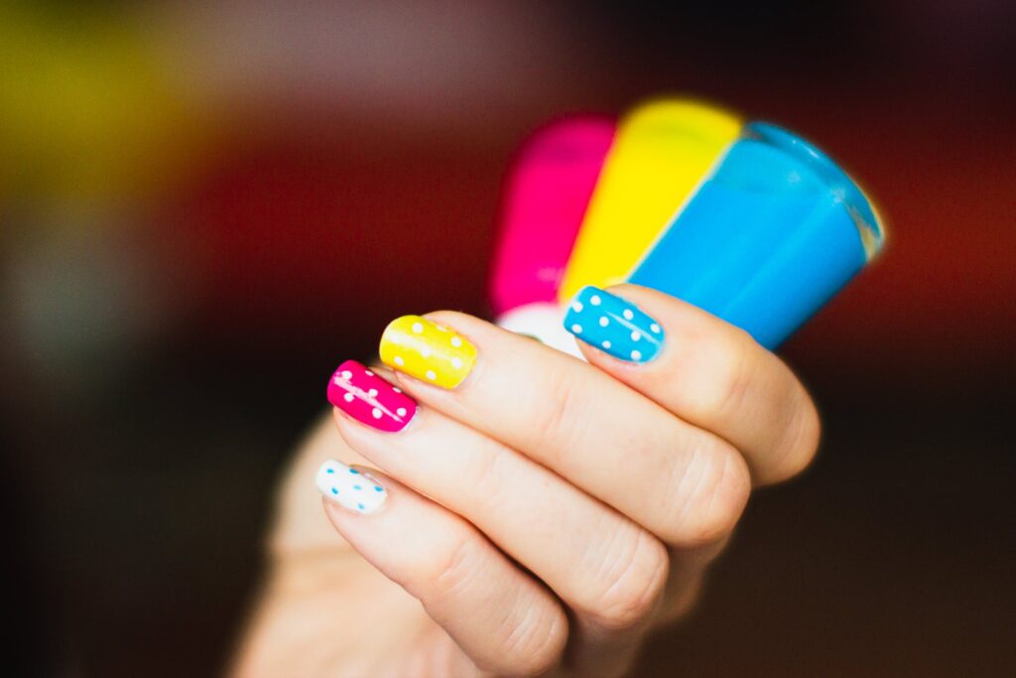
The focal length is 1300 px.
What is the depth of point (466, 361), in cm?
16.2
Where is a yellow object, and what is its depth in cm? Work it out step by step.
Position in the image: (645, 187)
Opposite edges: (564, 301), (704, 103)
Size in the image = √((704 − 564)² + (301 − 103)²) = 242 px
Actual size ≈ 3.6 cm
Distance from the camera = focal length × actual size / size in the image = 1300 × 3.6 / 242 = 19.3 cm
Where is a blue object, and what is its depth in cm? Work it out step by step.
Position in the image: (765, 236)
Opposite edges: (662, 291), (854, 185)
Size in the image = √((854 − 662)² + (291 − 185)²) = 219 px
Actual size ≈ 3.0 cm
Distance from the camera = focal length × actual size / size in the image = 1300 × 3.0 / 219 = 17.8 cm
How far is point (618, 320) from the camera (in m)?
0.163
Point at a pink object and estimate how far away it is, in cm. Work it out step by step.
Position in the image: (546, 207)
Opposite edges: (499, 313), (582, 116)
Size in the image = √((582 − 499)² + (313 − 116)²) = 214 px
Actual size ≈ 3.4 cm
Distance from the camera = focal length × actual size / size in the image = 1300 × 3.4 / 214 = 20.7 cm
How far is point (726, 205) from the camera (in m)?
0.180
